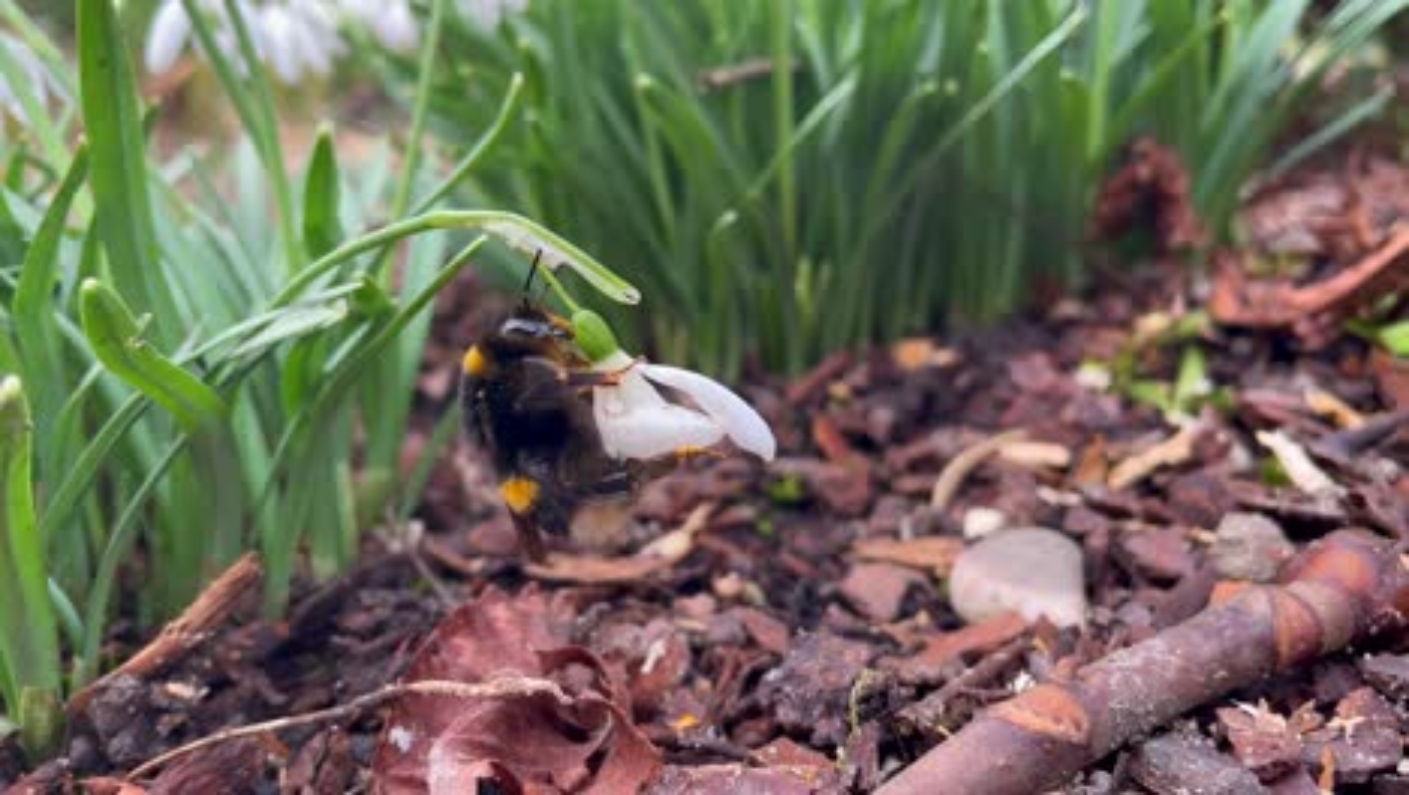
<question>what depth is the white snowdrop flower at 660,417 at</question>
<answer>20.5cm from the camera.</answer>
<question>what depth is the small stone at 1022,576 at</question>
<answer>24.6cm from the camera.</answer>
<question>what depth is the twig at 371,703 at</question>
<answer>21.4cm from the camera.</answer>
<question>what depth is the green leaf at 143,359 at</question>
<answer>21.1cm from the camera.</answer>
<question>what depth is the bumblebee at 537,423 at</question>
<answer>22.4cm from the camera.</answer>
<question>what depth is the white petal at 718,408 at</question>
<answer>20.1cm from the camera.</answer>
